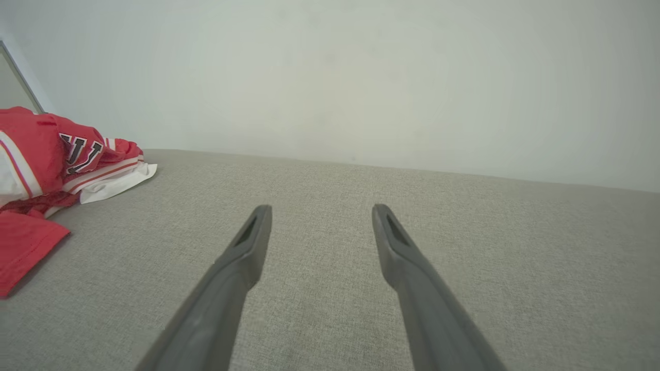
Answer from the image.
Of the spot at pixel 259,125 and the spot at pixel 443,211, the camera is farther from the spot at pixel 259,125.
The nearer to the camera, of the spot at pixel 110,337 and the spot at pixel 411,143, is the spot at pixel 110,337.
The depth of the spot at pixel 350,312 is 19.3 cm.
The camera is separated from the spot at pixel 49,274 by 23.4 cm.
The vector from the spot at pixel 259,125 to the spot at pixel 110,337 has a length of 47.8 cm.
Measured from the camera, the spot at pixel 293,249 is 24.5 cm away.
